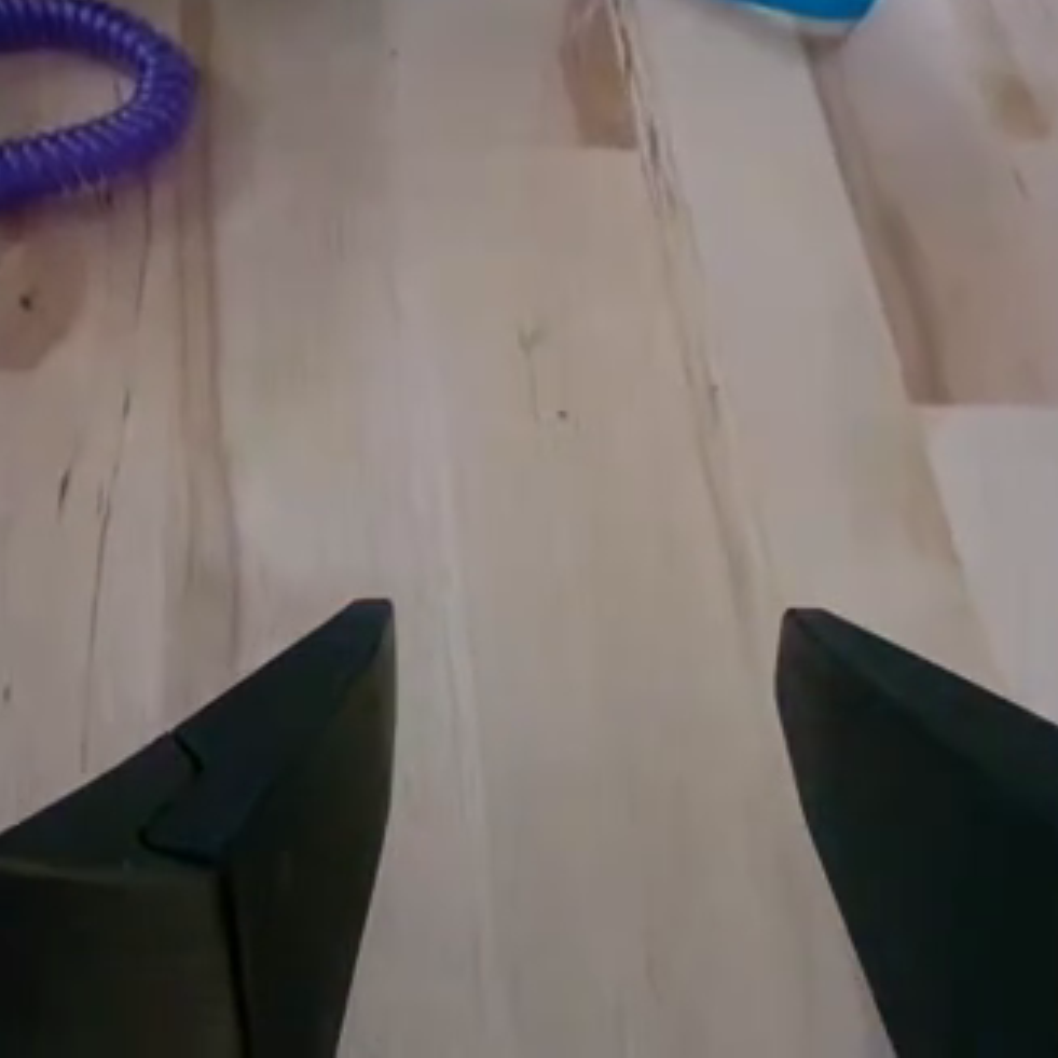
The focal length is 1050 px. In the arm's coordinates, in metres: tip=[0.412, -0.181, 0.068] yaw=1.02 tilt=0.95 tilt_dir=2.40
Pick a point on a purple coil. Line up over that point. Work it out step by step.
Purple coil: at (17, 95)
Spot straight below the gripper: (485, 792)
Offset right in the picture ≈ -0.087 m
Offset up in the picture ≈ 0.112 m
Picture right, in the arm's axes = (cos(yaw), sin(yaw)) = (cos(1.02), sin(1.02)) = (0.523, 0.852)
Picture up, in the arm's axes = (-sin(yaw), cos(yaw)) = (-0.852, 0.523)
Move = offset right * picture right + offset up * picture up = -0.087 * (0.523, 0.852) + 0.112 * (-0.852, 0.523) = (-0.141, -0.016) m
Target = tip + move = (0.412, -0.181) + (-0.141, -0.016) = (0.271, -0.197) m
Length of the move = sqrt((-0.141)^2 + (-0.016)^2) = 0.142 m
Lined up already (within 0.02 m)? 0.142 >= 0.02, so no
